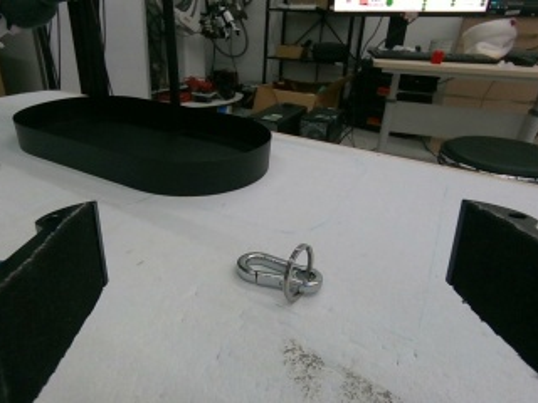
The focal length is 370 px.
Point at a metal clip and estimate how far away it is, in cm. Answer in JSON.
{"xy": [293, 277], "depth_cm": 19.7}
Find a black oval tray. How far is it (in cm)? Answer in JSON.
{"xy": [170, 150], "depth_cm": 38.6}
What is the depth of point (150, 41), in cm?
275.0
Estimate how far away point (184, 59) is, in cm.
300.2
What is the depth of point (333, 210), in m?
0.277
